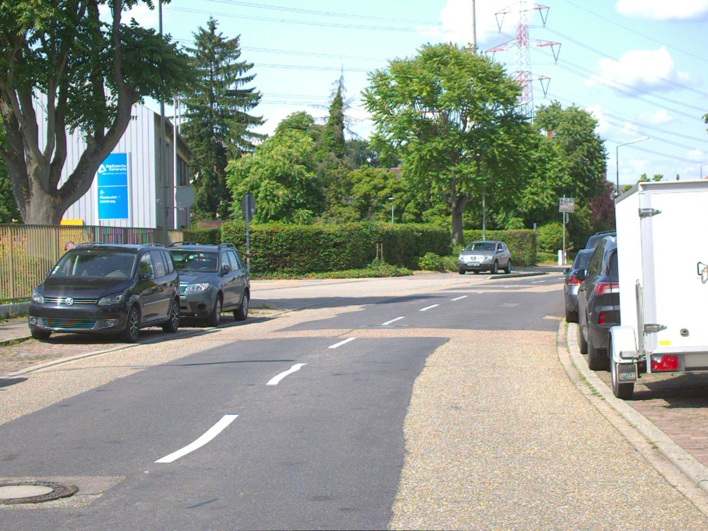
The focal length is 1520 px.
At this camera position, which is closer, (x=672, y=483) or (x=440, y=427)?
(x=672, y=483)

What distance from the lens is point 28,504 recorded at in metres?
9.02

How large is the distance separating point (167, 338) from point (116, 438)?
15416 millimetres

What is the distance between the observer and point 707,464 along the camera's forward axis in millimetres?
10847

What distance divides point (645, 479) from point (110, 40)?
26.9 meters

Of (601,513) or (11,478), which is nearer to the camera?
(601,513)

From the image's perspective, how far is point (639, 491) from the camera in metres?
9.55

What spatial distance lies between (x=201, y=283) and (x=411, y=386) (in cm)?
1450

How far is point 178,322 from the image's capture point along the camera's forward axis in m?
27.9

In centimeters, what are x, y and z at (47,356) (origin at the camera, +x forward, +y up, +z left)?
(2300, -138, 466)

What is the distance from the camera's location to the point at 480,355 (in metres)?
21.5

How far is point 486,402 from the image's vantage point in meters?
15.0

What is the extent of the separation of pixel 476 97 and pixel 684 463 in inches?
2663

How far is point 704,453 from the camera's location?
37.4ft

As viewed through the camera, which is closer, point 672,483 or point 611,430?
point 672,483

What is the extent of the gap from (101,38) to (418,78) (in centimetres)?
4586

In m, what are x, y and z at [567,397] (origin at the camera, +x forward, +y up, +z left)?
(15.62, -1.35, -2.20)

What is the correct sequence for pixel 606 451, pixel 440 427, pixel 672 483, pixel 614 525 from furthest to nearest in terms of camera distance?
pixel 440 427 → pixel 606 451 → pixel 672 483 → pixel 614 525

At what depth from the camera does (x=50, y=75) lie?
34.5 meters

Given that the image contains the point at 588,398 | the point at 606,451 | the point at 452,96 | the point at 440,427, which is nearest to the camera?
the point at 606,451

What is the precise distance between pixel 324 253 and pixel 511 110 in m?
18.0

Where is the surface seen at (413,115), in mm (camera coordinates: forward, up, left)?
(79188, 7794, -3128)

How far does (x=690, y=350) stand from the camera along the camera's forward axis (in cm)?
1384
